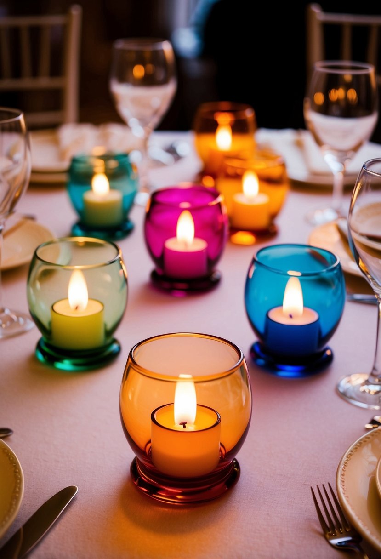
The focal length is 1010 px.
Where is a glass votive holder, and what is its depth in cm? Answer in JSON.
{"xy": [184, 414], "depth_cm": 60.8}
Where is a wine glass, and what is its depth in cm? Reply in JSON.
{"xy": [143, 90], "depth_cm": 108.1}
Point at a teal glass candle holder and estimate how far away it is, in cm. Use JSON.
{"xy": [77, 300], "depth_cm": 73.0}
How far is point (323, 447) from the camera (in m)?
0.651
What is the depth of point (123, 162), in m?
0.931
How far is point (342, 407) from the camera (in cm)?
68.8
